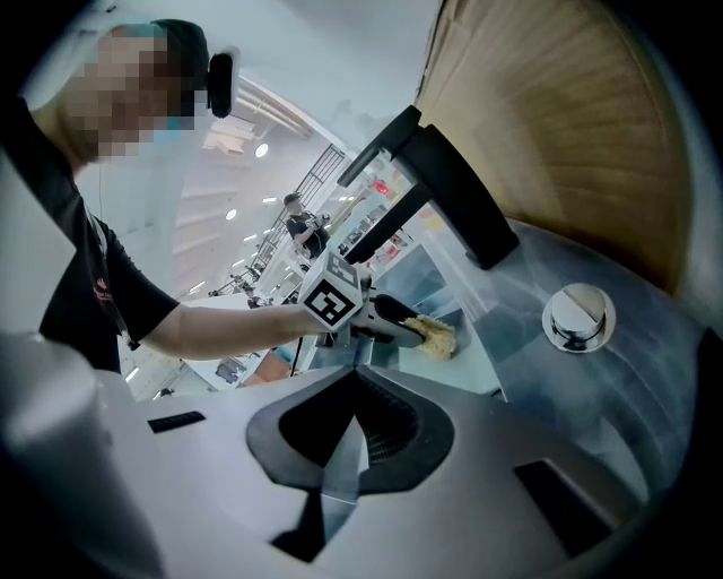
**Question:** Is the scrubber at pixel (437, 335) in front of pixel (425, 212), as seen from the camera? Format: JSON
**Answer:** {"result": true}

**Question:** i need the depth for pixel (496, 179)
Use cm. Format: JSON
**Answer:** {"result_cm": 16.1}

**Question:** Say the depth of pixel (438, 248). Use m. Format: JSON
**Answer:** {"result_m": 0.286}

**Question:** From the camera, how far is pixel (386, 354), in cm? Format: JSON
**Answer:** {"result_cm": 33.2}

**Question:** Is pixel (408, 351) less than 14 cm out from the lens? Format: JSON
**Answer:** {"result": false}

